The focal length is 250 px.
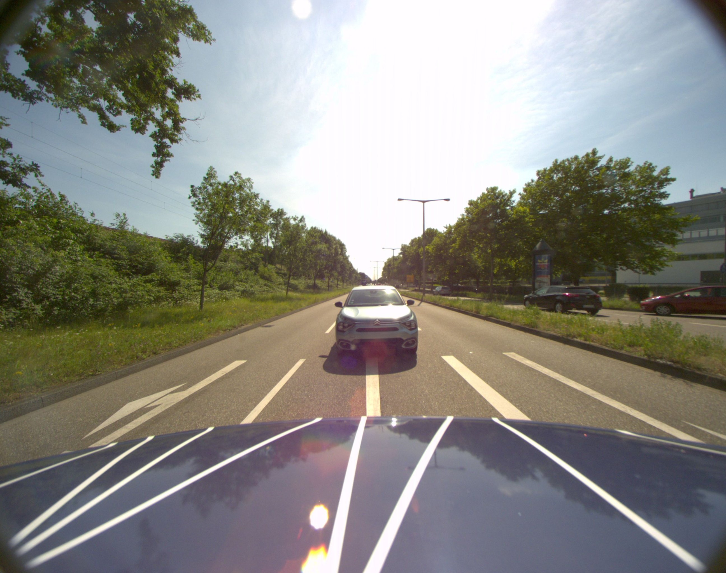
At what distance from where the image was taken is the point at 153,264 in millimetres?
15692

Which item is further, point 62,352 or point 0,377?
point 62,352

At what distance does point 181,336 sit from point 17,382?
3.39 m

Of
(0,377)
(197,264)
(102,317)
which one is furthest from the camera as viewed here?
(197,264)

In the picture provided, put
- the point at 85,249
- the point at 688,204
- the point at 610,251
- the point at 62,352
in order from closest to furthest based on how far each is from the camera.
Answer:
the point at 62,352 < the point at 85,249 < the point at 610,251 < the point at 688,204

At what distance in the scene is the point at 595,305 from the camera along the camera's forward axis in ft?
37.6

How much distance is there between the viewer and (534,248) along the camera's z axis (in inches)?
1047

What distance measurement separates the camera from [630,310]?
15366mm

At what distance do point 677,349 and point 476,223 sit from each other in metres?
28.4

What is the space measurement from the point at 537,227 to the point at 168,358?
3445 centimetres

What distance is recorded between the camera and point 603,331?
5.81m

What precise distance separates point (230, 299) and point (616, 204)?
115ft

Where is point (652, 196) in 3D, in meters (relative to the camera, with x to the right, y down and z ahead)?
(25.61, -8.25, 22.63)

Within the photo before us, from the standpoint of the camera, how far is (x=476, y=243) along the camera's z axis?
31.0 m

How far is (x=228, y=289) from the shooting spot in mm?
20262

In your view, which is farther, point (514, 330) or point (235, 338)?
point (235, 338)

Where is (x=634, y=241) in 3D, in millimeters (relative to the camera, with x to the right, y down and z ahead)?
(26552, -4721, 25048)

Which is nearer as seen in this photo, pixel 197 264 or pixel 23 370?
pixel 23 370

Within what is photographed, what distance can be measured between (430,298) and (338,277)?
40881 millimetres

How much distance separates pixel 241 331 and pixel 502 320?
9.50 m

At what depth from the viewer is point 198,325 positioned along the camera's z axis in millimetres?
9747

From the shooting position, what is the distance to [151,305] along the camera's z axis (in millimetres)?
13415

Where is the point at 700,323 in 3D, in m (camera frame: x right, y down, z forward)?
(14.19, 1.43, 10.76)
